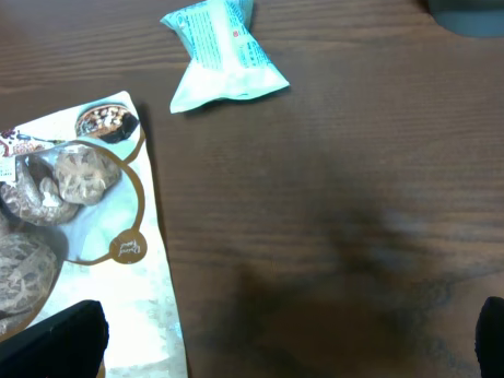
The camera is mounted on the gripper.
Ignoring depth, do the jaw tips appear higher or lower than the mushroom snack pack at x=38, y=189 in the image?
In the image, the jaw tips appear lower than the mushroom snack pack at x=38, y=189.
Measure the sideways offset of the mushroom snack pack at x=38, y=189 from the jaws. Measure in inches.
The lateral move that lines the hand up with the mushroom snack pack at x=38, y=189 is 5.8 inches to the left.
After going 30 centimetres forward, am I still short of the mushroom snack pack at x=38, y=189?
no
